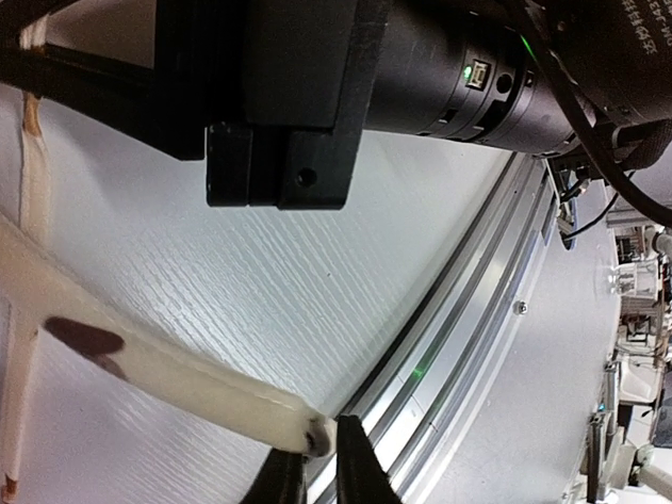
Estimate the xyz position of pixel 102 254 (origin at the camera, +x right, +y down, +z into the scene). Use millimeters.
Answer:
(-79, 1, 106)

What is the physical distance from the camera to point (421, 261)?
20.5 centimetres

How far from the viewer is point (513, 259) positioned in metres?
0.26

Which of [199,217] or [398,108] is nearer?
[398,108]

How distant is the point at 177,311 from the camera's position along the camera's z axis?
121mm

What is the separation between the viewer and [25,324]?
0.09 m

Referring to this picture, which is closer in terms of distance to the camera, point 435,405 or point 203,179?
point 203,179

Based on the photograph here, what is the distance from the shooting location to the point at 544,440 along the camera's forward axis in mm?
319

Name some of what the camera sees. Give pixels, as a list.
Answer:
- cream tie strap (157,369)

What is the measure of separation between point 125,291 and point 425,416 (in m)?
0.17

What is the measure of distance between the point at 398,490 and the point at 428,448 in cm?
3.1

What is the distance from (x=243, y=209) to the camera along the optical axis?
0.459 ft

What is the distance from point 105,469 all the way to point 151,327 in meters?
0.06

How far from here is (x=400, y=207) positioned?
197 millimetres

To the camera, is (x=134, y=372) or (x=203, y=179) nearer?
(x=134, y=372)

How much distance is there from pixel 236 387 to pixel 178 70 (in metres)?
0.11

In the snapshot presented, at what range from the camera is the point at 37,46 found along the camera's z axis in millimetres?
67

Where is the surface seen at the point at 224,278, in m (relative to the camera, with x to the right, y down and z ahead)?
(-0.043, 0.010, 0.134)
